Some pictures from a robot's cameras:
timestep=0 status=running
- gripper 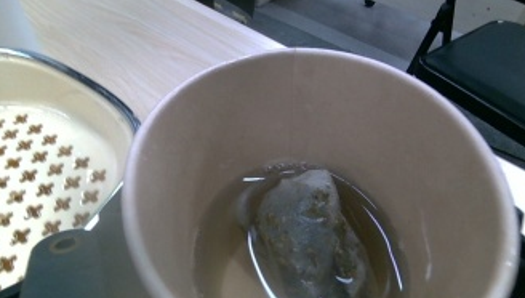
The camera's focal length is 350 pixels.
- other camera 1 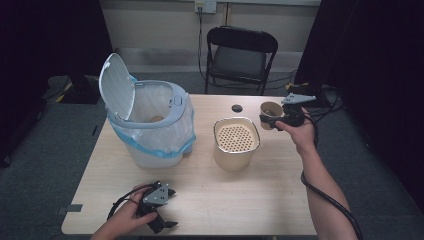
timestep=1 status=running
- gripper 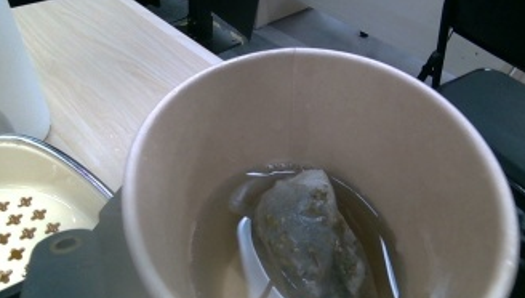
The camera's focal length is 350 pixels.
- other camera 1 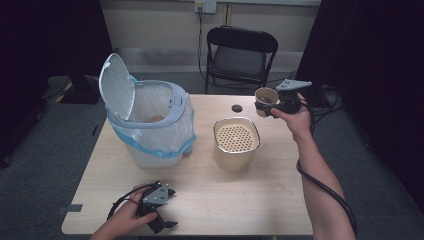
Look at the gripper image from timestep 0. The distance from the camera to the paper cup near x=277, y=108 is 12 centimetres.
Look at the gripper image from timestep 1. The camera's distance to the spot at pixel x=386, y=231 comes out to 12 centimetres.
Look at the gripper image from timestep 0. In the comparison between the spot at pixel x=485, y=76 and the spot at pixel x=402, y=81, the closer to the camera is the spot at pixel x=402, y=81.
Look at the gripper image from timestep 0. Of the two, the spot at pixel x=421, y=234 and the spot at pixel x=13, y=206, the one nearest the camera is the spot at pixel x=421, y=234.
